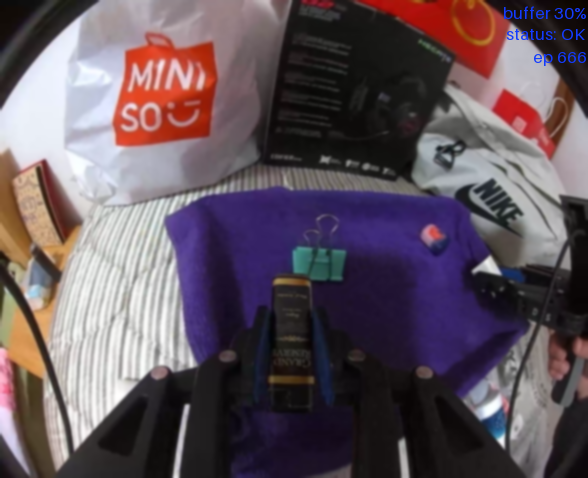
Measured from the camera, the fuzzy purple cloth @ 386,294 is 188 mm away.
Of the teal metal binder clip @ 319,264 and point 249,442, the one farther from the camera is the teal metal binder clip @ 319,264.
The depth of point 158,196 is 212 mm.
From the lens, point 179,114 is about 131 mm away.
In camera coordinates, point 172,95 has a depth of 115 mm.
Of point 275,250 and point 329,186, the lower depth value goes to point 275,250.
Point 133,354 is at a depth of 128 mm.
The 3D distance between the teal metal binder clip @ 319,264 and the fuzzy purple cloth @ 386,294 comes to 70 mm.
